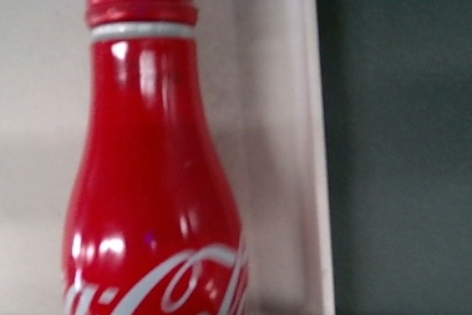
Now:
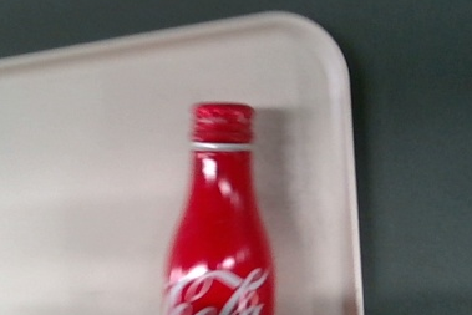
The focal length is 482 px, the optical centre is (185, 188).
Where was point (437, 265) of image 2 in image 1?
[446, 227]
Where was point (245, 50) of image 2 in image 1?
out of view
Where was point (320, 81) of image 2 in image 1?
out of view
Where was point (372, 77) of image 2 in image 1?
out of view
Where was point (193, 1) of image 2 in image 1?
out of view
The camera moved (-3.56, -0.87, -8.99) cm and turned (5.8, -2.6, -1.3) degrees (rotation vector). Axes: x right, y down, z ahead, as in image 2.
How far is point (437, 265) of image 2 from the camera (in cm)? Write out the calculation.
Match in image 1: (446, 227)
Lens distortion: small
Without the rotation = (446, 227) rotated by (-5.8, 2.6, 1.3) degrees = (477, 285)
Shift in x = 477 - 437 = 40 px
Pixels from centre = 477 - 185 = 292 px
Depth = (focal length * move right - pixels from centre * move ahead) / shift = (482 * (-3.56) - 292 * (-8.99)) / 40 = (-1715.92 - (-2625.08)) / 40 = 909.16 / 40 = 22.7 cm
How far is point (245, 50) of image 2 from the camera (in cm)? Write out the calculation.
Match in image 1: out of view, so can't triangulate
Depth ~ 25.1 cm
